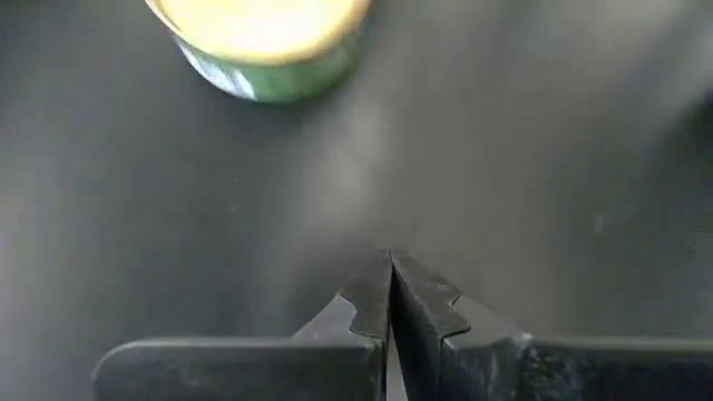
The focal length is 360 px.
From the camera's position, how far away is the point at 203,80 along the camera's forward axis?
0.520ft

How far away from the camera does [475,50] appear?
172 mm

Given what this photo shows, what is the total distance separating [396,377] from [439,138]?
10.2 centimetres

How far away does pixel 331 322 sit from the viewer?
6.2cm

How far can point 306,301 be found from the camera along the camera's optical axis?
0.146 metres

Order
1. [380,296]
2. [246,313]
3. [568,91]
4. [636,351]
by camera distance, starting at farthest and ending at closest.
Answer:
1. [568,91]
2. [246,313]
3. [380,296]
4. [636,351]

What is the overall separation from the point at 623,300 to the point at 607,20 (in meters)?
0.138

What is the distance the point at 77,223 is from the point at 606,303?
0.227m

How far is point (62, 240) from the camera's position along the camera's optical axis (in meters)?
0.142

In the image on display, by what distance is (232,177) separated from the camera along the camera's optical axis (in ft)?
0.499

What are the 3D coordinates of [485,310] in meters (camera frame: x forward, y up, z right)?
(0.068, -0.020, 0.024)

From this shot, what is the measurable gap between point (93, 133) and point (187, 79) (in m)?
0.045

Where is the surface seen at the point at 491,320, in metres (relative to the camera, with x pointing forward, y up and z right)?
(0.064, -0.021, 0.024)

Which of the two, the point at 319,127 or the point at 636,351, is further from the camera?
the point at 319,127

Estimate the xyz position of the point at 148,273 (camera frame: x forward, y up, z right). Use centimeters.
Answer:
(14.3, -2.8, -8.4)

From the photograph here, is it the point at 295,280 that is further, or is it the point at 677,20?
the point at 677,20

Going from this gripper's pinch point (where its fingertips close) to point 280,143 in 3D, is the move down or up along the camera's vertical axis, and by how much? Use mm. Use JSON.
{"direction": "up", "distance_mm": 45}

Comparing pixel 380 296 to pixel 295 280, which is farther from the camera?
pixel 295 280

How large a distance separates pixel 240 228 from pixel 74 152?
3.02 inches

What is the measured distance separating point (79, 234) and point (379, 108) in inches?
5.30

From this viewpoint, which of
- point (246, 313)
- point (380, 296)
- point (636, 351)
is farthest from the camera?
point (246, 313)

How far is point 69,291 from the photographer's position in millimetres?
139

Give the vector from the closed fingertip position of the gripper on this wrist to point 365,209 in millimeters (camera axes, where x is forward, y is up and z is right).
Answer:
(45, 16, -7)

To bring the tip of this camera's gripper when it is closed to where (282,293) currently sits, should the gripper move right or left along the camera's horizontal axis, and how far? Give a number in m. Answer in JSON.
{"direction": "left", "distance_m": 0.041}

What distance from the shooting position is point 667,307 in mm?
161

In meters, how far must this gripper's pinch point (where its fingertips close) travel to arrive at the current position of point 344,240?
0.045

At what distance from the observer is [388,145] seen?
16.0 centimetres
